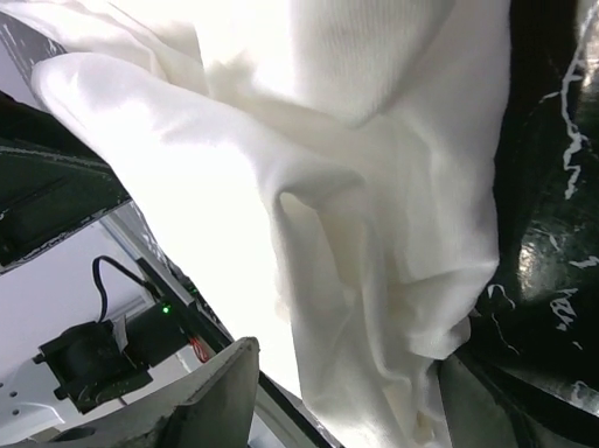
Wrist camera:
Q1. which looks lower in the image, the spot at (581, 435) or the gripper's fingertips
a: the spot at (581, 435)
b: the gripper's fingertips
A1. a

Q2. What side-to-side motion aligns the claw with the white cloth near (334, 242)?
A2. left by 0.1 in

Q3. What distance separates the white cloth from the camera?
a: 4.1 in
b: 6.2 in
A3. a

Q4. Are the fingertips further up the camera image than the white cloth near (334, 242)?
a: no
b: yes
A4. a

